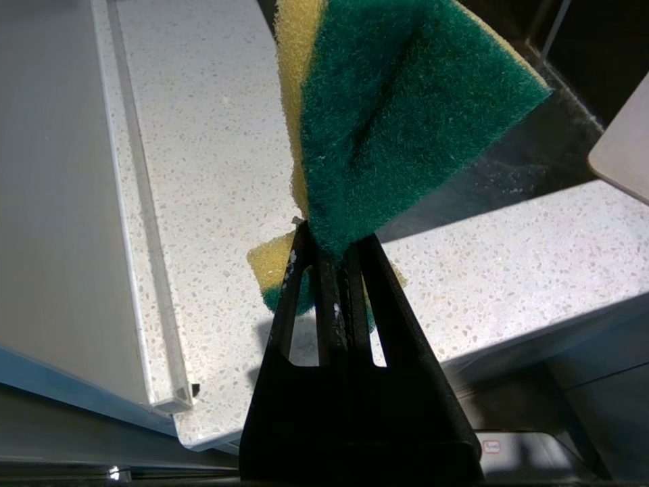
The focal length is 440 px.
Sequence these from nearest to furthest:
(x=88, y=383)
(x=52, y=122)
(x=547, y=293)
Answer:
(x=88, y=383), (x=52, y=122), (x=547, y=293)

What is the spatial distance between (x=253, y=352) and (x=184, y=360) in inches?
1.98

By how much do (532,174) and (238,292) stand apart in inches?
11.07

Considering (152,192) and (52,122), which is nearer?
(52,122)

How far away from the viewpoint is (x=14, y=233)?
181 mm

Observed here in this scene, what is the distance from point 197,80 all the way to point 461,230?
301 millimetres

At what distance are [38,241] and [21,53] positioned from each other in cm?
12.4

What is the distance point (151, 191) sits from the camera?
375 mm

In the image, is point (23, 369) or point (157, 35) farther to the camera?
point (157, 35)

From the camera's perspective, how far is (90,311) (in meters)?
0.23

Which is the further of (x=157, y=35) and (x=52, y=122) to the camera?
(x=157, y=35)

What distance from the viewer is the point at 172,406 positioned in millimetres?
277

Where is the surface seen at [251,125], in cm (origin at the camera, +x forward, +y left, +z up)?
(41.6, 7.1, 11.2)

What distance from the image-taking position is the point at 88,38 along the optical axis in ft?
1.25

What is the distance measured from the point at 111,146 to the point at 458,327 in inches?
11.99

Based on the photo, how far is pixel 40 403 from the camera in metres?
0.19

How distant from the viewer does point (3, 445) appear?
16.6 centimetres

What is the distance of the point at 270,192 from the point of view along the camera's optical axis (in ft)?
1.24

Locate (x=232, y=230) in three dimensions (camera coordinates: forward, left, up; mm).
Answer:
(359, 77, 10)

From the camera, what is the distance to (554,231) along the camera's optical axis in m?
0.37

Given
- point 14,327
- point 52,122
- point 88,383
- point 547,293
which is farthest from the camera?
point 547,293

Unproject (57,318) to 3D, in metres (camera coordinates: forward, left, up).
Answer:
(0.193, 0.124, -0.035)

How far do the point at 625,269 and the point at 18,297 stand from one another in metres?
0.40
